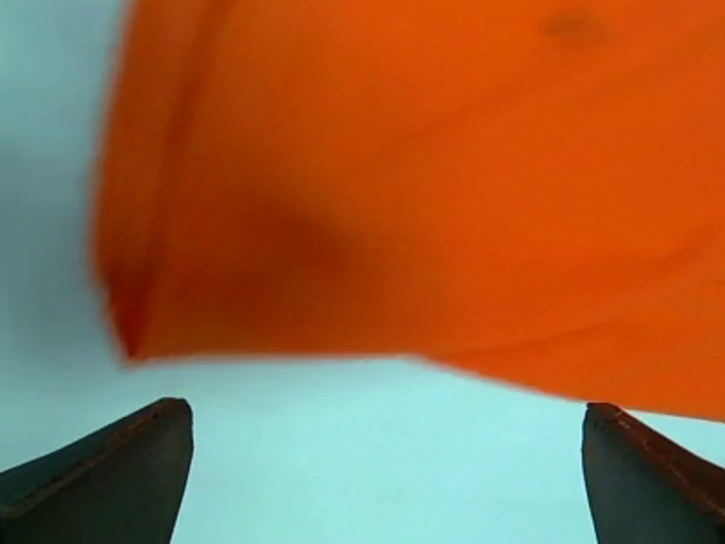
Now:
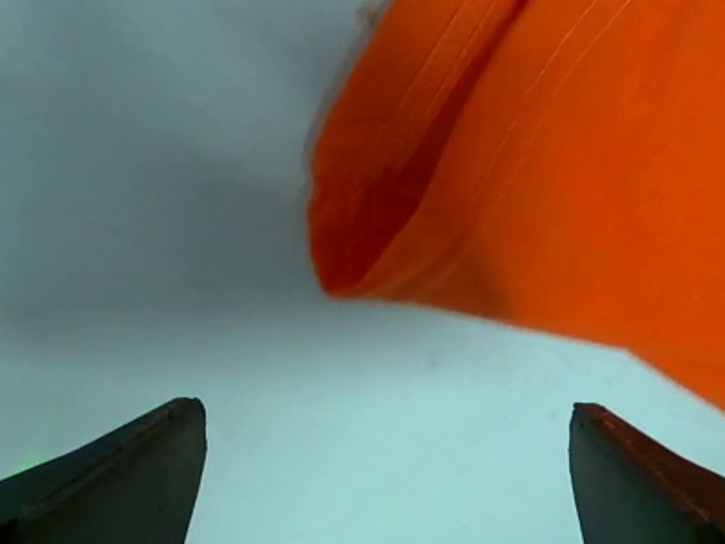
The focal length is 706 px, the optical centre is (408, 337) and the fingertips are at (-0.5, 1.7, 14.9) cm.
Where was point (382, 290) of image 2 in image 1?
[164, 347]
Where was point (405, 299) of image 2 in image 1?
[189, 351]
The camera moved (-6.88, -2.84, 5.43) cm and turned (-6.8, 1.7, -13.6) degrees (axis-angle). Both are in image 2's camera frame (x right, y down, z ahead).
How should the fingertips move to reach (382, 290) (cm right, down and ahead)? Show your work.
Same point in image 1: (164, 347)
Lens distortion: small
With the camera's turn undone = (164, 347) rotated by (6.8, -1.7, 13.6) degrees = (152, 202)
Disparity in x = 152 − 382 = -230 px
Pixels from centre = 152 − 408 = -256 px
Depth = (focal length × move right − pixels from centre × move ahead) / disparity = (706 × (-6.88) − (-256) × 5.43) / (-230) = (-4857.28 − (-1390.08)) / (-230) = -3467.2 / (-230) = 15.1 cm
Right of the camera = (x − centre x) × depth / focal length = (382 − 408) × 15.1 / 706 = -0.6 cm
Down from the camera = (y − centre y) × depth / focal length = (290 − 337) × 15.1 / 706 = -1.0 cm
Offset = (right, down, depth) − fingertips = (-0.6, -1.0, 15.1) − (-0.5, 1.7, 14.9) = (-0.1, -2.7, 0.2) cm
Is that point where the fingertips would close? no
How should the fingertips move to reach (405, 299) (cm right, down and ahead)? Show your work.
Same point in image 1: (189, 351)
Lens distortion: small
With the camera's turn undone = (189, 351) rotated by (6.8, -1.7, 13.6) degrees = (177, 212)
Disparity in x = 177 − 405 = -228 px
Pixels from centre = 177 − 408 = -231 px
Depth = (focal length × move right − pixels from centre × move ahead) / disparity = (706 × (-6.88) − (-231) × 5.43) / (-228) = (-4857.28 − (-1254.33)) / (-228) = -3602.95 / (-228) = 15.8 cm
Right of the camera = (x − centre x) × depth / focal length = (405 − 408) × 15.8 / 706 = -0.1 cm
Down from the camera = (y − centre y) × depth / focal length = (299 − 337) × 15.8 / 706 = -0.9 cm
Offset = (right, down, depth) − fingertips = (-0.1, -0.9, 15.8) − (-0.5, 1.7, 14.9) = (0.4, -2.6, 0.9) cm
Is that point where the fingertips would close? no
